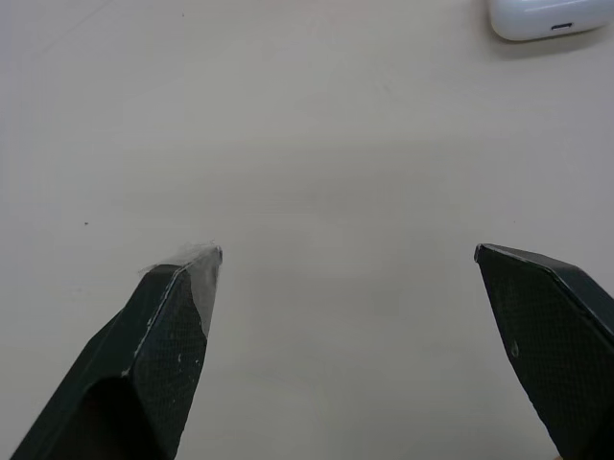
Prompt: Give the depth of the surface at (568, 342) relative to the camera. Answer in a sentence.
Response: The surface at (568, 342) sits about 6.6 cm away.

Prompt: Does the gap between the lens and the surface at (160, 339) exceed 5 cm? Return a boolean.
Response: True

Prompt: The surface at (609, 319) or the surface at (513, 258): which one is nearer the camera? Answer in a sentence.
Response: The surface at (609, 319) is closer to the camera.

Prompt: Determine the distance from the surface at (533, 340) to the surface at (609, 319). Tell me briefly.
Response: approx 1.7 cm

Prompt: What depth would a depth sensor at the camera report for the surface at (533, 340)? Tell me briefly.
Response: 7.5 cm from the camera.

